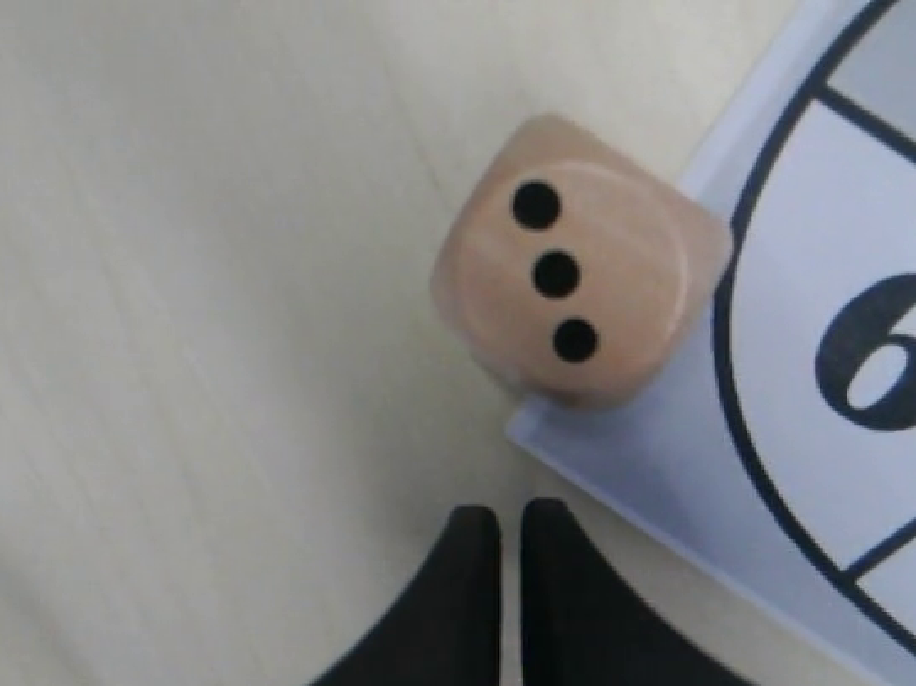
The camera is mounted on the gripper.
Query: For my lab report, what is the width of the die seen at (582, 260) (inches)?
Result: 1.2 inches
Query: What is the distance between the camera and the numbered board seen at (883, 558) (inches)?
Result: 5.0 inches
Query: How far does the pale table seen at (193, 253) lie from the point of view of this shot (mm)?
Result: 133 millimetres
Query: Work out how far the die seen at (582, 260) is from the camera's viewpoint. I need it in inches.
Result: 3.8 inches
